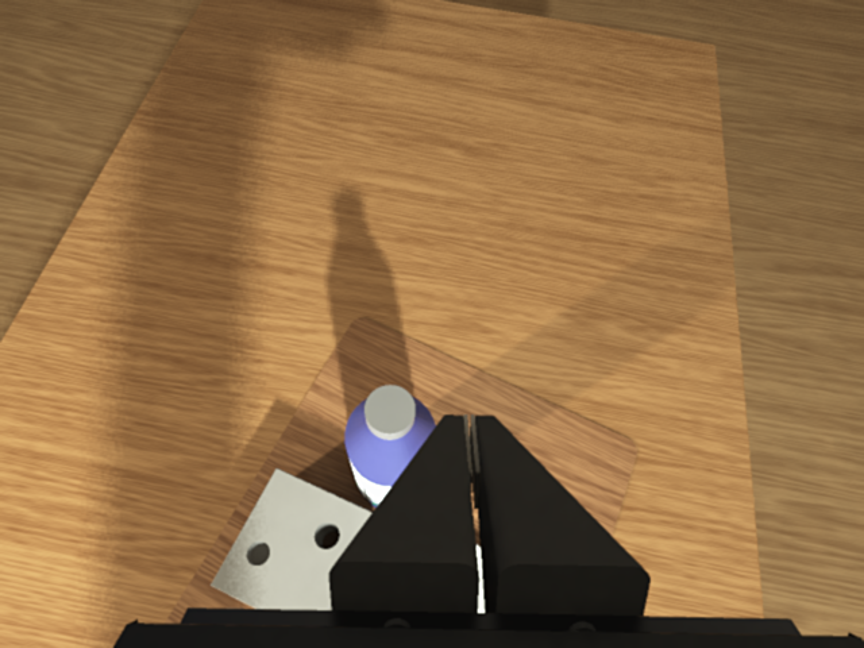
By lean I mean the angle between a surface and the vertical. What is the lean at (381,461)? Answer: Approximately 27°
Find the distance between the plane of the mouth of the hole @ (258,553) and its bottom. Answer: Approximately 0.012 m
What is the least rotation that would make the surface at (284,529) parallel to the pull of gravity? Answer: Approximately 90°
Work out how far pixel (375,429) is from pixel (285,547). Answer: Approximately 0.154 m
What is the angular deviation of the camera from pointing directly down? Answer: Approximately 27°
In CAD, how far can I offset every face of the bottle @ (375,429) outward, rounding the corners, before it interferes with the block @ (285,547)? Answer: Approximately 0.011 m
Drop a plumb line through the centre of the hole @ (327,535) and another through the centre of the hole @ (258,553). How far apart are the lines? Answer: Approximately 0.050 m
